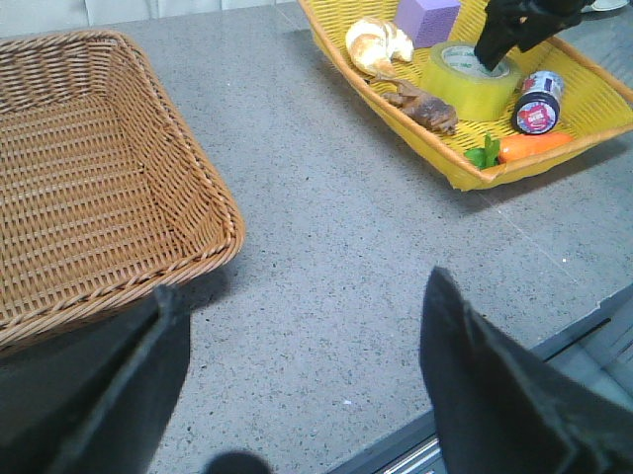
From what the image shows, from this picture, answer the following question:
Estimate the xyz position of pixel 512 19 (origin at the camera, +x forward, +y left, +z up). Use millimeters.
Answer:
(523, -209, 210)

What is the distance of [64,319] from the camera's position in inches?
11.14

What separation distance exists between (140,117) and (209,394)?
26.6 centimetres

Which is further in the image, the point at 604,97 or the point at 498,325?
the point at 604,97

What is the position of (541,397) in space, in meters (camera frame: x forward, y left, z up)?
(0.071, -0.033, -0.027)

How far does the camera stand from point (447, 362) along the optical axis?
0.101 meters

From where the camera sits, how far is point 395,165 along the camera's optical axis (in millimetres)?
518

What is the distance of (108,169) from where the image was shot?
0.443 metres

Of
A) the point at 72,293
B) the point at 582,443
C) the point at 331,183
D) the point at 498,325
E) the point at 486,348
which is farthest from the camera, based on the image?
the point at 331,183

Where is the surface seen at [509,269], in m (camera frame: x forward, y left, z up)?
(0.434, -0.171, -0.048)

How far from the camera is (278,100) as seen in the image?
58.2 cm

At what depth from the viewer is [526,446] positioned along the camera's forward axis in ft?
0.237

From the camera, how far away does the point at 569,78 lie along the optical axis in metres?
0.604

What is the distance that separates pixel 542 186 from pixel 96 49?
489 mm

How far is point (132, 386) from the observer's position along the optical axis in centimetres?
8.2

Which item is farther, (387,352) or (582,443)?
(387,352)

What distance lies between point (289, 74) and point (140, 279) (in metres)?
0.397

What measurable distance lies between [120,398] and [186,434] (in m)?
0.259

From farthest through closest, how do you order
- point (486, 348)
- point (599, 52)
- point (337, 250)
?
point (599, 52) → point (337, 250) → point (486, 348)

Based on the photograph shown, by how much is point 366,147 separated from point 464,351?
45.3 cm

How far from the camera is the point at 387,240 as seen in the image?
1.449ft

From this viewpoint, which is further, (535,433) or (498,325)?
(498,325)

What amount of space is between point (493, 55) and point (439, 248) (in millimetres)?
264
